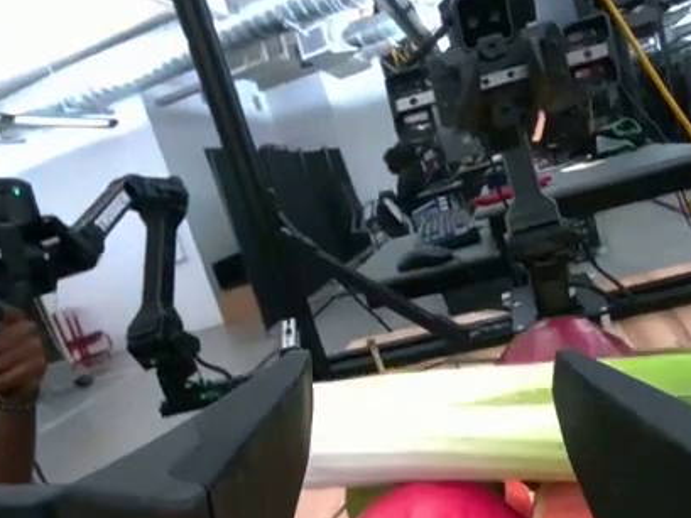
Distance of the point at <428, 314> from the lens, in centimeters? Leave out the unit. 78.2
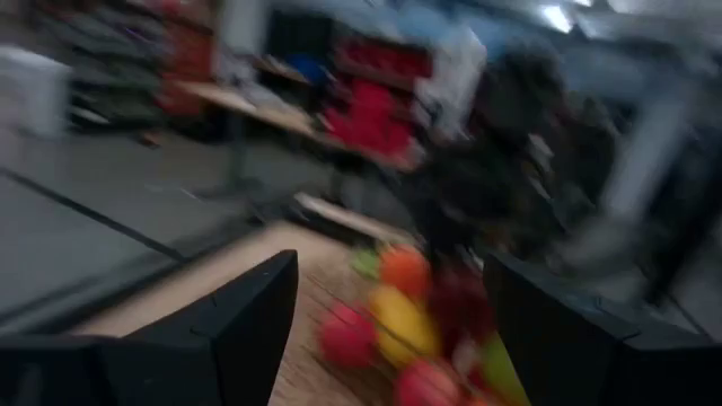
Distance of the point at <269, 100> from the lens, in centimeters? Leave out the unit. 279.9
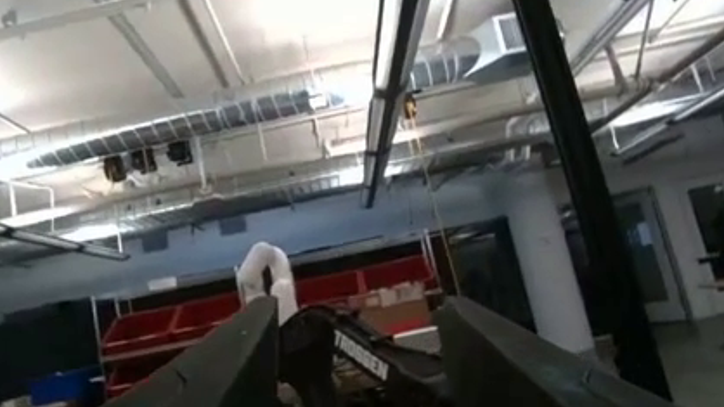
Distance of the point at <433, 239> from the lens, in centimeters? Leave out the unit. 527.6
